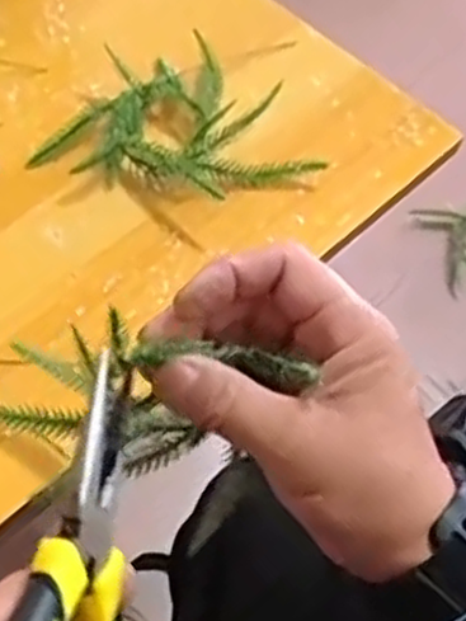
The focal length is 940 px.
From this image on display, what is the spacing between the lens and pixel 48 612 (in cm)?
28.1

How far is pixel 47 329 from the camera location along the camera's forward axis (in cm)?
47.0

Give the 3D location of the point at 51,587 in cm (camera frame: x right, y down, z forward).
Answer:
(-5.6, 8.6, 28.5)

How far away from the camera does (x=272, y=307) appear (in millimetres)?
358

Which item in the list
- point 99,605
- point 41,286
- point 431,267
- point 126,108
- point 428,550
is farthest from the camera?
point 431,267

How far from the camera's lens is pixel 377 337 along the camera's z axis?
0.345m

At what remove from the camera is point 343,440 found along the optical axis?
32.8cm

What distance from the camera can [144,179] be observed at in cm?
52.8

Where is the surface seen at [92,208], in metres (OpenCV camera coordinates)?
(-0.077, -0.055, 0.514)

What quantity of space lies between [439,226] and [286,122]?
0.638 metres

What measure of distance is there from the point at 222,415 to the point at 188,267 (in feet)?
0.580

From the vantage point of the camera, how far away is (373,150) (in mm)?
572

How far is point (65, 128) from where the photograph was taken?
0.530m

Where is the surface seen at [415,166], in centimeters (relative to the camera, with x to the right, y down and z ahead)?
(10.7, -8.4, 57.4)

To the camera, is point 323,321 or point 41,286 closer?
point 323,321

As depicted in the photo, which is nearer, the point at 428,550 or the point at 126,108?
the point at 428,550

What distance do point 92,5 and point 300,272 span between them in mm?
333

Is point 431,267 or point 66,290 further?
point 431,267

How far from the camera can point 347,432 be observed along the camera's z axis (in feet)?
1.079

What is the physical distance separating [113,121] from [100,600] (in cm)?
30.8

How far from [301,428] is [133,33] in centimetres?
34.8

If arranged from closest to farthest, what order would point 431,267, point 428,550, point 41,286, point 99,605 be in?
1. point 99,605
2. point 428,550
3. point 41,286
4. point 431,267

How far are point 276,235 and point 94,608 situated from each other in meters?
0.271
